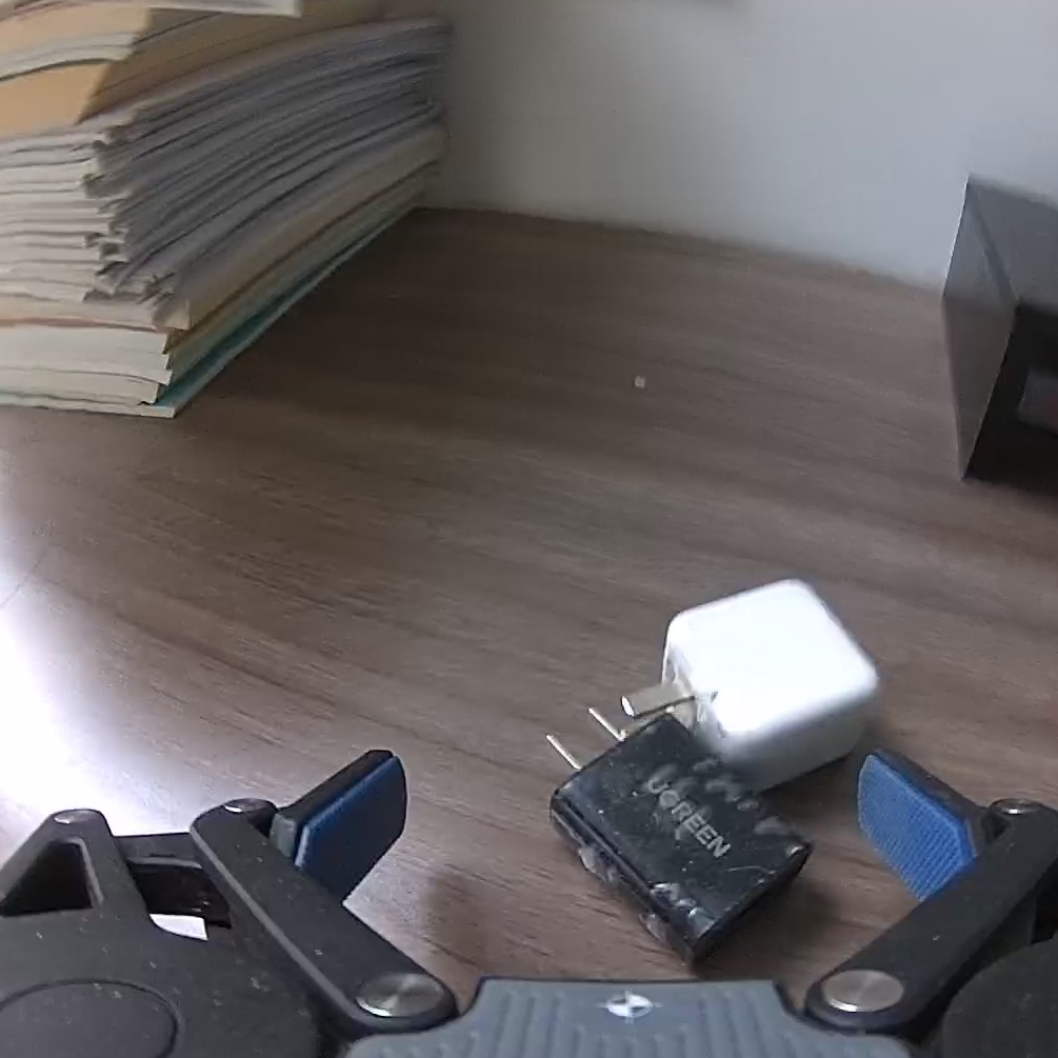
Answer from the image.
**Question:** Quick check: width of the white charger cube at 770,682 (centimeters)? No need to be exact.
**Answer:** My estimate is 5 cm.

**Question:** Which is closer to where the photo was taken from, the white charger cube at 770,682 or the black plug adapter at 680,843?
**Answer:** The black plug adapter.

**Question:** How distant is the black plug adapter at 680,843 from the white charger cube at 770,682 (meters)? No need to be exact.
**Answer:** About 0.04 m.

